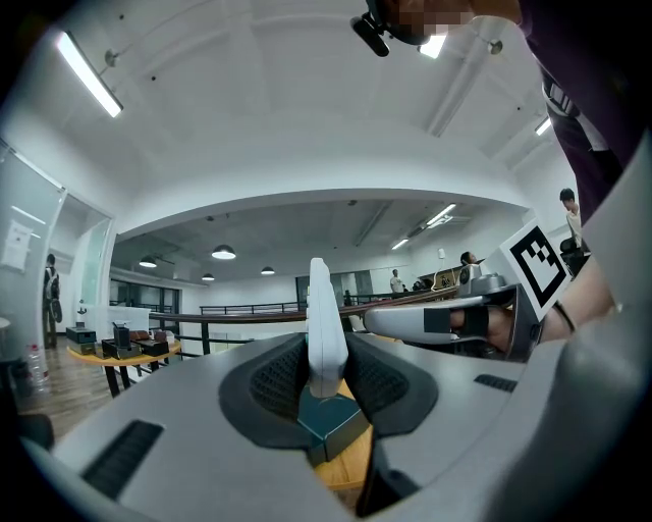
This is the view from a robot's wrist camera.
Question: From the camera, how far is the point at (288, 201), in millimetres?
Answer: about 1743 mm

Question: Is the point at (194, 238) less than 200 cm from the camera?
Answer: no

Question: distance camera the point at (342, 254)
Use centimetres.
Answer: about 744.6 cm

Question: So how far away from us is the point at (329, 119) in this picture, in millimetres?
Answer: about 1939 mm

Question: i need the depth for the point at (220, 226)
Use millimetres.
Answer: about 4409 mm

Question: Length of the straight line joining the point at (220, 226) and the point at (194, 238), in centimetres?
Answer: about 144.2 cm

